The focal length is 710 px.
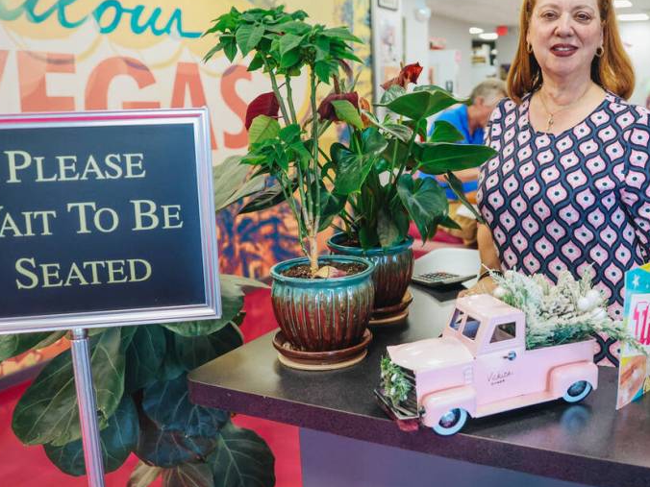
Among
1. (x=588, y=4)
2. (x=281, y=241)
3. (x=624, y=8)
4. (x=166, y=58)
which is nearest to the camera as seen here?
(x=588, y=4)

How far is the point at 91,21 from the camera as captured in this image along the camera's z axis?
13.3 feet

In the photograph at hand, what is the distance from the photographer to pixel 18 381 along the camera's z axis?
4048 mm

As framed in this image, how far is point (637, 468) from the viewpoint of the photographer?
877 mm

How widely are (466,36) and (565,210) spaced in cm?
1724

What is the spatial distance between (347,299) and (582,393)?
41cm

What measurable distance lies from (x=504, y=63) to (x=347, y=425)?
749 inches

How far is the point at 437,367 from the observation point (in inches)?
39.1

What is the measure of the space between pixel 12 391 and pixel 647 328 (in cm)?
372

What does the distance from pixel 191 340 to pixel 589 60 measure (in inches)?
43.9

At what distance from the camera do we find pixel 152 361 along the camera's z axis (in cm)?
149

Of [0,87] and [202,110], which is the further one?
[0,87]

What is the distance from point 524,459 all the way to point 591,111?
3.28ft

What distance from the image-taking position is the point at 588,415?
1031 mm

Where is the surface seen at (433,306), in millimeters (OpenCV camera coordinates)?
(257, 150, 1669)

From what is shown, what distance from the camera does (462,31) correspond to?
57.4ft

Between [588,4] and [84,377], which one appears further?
[588,4]

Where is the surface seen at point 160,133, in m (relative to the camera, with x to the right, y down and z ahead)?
(-0.26, -0.17, 1.14)

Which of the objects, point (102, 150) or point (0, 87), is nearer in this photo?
point (102, 150)

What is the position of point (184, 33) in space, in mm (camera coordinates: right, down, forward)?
(-883, -1327, 4595)

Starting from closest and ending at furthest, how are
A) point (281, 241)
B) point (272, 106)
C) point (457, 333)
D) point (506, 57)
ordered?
point (457, 333), point (272, 106), point (281, 241), point (506, 57)

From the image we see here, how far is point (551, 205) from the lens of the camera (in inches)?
65.7

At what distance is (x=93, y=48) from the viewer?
4073 millimetres
